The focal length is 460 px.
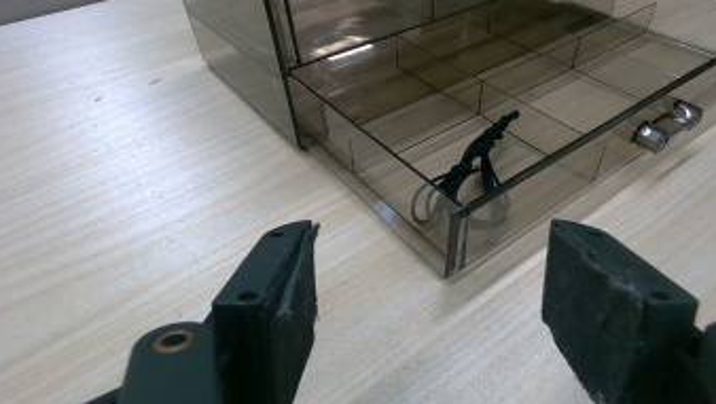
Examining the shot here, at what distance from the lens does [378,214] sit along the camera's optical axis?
180mm

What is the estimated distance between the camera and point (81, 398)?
0.134 metres

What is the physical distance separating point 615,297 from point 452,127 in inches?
6.30

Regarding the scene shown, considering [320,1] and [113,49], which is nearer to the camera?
[320,1]

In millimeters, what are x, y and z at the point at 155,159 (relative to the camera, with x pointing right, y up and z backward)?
(-93, 19, -222)

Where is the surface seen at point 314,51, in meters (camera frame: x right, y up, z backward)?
(-0.018, 0.063, -0.197)

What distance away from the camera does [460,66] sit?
0.247m

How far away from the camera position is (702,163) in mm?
184

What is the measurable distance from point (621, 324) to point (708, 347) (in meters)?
0.012

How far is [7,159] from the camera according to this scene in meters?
0.234

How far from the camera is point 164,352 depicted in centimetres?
6.2

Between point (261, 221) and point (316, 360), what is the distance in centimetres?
6.8

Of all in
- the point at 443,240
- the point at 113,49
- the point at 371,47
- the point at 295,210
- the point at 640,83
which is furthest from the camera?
the point at 113,49

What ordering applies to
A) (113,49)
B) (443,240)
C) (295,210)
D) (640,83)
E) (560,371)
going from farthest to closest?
(113,49) → (640,83) → (295,210) → (443,240) → (560,371)

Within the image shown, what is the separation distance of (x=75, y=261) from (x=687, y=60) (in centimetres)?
31.7

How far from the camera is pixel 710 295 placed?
13.6cm

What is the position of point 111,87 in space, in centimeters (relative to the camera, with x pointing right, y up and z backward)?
(-14.4, 6.7, -28.4)

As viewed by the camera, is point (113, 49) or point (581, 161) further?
point (113, 49)

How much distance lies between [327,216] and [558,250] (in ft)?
0.357

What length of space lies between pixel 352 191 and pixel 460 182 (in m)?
0.044

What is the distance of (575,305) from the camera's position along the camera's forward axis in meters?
0.079

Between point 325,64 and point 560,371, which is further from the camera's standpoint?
point 325,64

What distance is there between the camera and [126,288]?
0.164 meters
